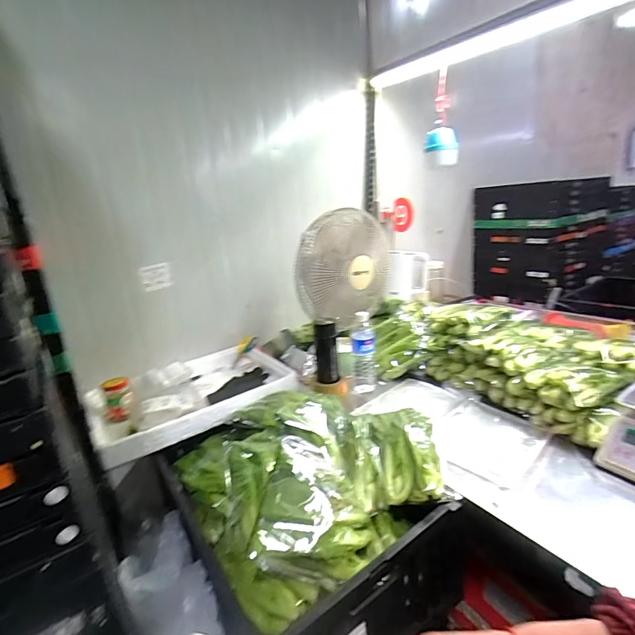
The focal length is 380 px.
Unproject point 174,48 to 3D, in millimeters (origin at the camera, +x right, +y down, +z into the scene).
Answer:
(-378, -709, 1012)

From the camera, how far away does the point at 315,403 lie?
32.89 inches

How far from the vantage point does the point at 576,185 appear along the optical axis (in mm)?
1641

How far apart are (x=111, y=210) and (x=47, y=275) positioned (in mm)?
242

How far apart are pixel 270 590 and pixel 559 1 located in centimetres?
134.8

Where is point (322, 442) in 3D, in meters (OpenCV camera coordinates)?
(0.010, 0.254, 0.781)

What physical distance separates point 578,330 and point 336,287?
0.662 meters

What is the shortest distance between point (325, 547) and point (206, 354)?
0.830m

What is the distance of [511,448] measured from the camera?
0.802m

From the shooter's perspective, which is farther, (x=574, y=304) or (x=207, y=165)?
(x=574, y=304)

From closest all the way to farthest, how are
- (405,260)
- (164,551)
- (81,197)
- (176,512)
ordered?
(164,551) < (176,512) < (81,197) < (405,260)

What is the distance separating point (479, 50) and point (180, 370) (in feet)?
4.570

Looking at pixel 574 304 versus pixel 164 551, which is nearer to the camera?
pixel 164 551

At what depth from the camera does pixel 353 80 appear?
1282 millimetres

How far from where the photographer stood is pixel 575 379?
2.609ft

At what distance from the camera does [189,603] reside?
0.661 metres

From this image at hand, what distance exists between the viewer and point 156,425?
90.4 cm

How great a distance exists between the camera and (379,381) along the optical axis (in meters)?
1.109

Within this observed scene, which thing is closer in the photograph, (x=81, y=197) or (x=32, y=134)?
(x=32, y=134)

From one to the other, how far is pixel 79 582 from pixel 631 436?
0.875 m

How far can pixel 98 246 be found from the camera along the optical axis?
106.6cm

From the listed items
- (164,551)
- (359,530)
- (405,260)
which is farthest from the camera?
(405,260)

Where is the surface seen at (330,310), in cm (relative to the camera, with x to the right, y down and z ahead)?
(4.0, -2.3, 121.0)
